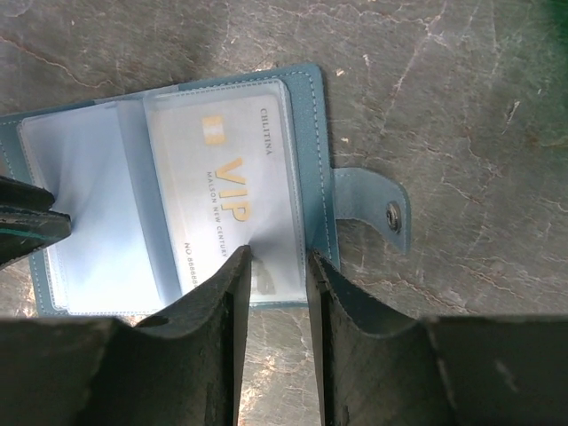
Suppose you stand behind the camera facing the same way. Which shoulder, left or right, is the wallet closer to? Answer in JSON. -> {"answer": "left"}
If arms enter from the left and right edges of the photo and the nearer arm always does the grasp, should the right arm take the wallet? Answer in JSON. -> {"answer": "no"}
